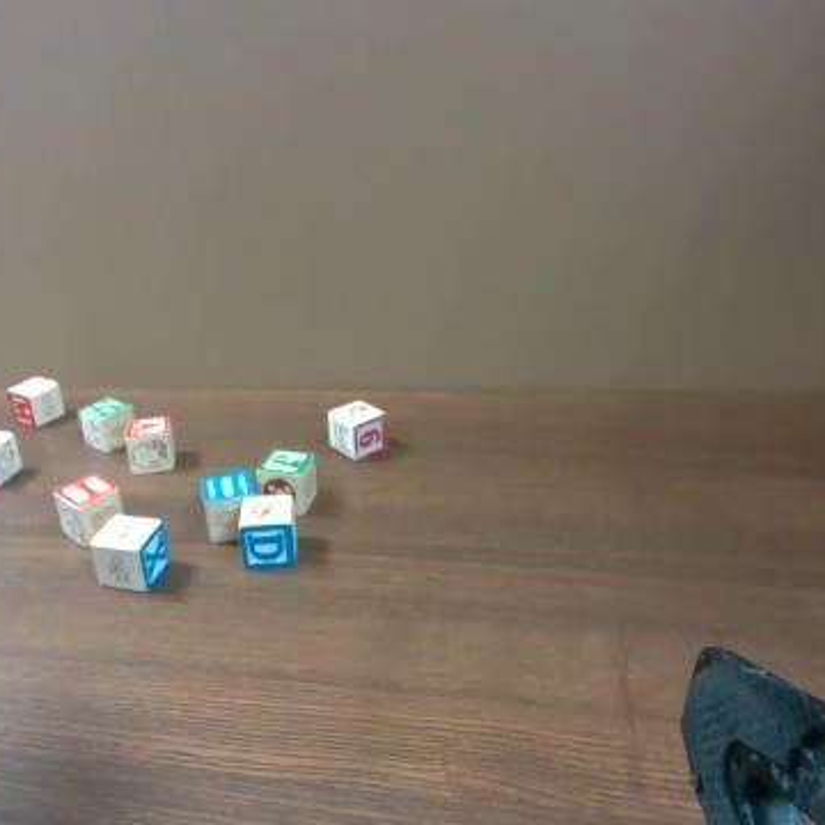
Q: Determine whether the blue-faced cube at (230, 484) is within 20 centimetres of the end-effector fingertips. Format: JSON
A: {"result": false}
